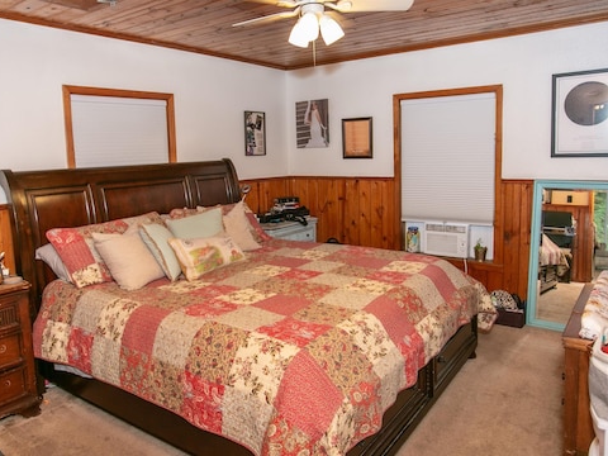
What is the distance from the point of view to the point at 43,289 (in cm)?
323

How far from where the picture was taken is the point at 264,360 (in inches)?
82.9

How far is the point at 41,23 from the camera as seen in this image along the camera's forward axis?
3.42 meters

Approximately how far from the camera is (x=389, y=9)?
105 inches

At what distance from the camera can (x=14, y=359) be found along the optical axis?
9.69ft

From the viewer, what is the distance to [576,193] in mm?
4272

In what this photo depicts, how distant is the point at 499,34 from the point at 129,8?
3.00 metres

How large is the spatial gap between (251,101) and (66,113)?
6.90 feet

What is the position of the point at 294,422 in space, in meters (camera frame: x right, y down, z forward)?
(-0.04, 0.74, 1.94)

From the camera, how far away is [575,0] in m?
3.46

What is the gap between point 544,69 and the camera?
13.9ft

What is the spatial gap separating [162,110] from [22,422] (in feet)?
8.63

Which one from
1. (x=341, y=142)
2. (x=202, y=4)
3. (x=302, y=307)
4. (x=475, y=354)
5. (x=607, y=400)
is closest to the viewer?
(x=607, y=400)

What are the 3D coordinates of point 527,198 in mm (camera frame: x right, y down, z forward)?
(1926, -257, 4459)

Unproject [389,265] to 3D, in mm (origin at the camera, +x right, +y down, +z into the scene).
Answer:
(564, 248, 3387)

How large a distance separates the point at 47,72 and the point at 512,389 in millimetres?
3811

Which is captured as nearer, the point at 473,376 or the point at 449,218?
the point at 473,376

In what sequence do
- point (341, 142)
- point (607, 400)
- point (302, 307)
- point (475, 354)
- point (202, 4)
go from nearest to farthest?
point (607, 400) < point (302, 307) < point (202, 4) < point (475, 354) < point (341, 142)

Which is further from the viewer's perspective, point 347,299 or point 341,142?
point 341,142

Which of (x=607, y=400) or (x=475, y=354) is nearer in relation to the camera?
(x=607, y=400)

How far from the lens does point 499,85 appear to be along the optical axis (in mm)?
4462

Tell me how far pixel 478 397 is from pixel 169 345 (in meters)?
1.99

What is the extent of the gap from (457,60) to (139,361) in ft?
12.3
